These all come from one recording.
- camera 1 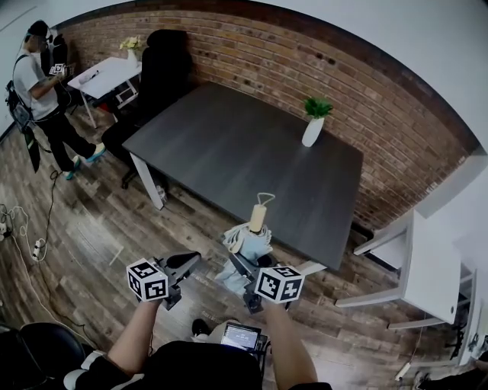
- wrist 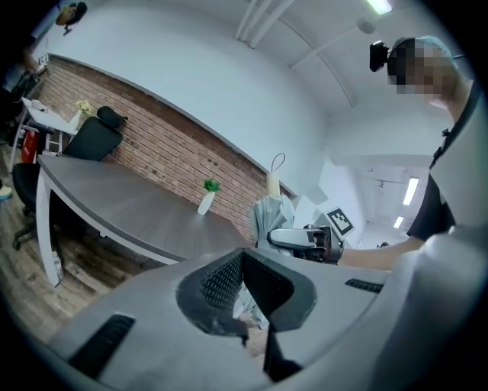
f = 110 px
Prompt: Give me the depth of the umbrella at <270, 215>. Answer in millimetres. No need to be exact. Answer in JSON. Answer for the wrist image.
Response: {"answer_mm": 176}

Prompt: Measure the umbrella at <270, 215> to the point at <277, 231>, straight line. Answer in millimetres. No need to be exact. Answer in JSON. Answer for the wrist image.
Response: {"answer_mm": 27}

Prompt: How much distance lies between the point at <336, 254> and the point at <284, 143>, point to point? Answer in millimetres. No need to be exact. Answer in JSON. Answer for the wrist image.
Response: {"answer_mm": 1386}

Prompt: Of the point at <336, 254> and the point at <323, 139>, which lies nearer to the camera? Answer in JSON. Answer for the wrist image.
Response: {"answer": "point at <336, 254>"}

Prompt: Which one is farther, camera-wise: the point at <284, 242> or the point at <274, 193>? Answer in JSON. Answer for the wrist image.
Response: {"answer": "point at <274, 193>"}

